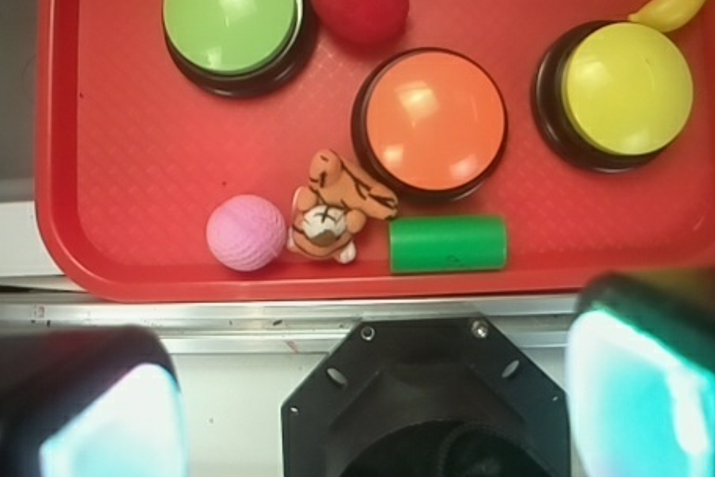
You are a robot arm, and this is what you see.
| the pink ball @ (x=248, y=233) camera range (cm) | 26 |
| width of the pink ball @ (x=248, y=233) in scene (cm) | 4 |
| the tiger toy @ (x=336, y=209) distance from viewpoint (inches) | 11 |
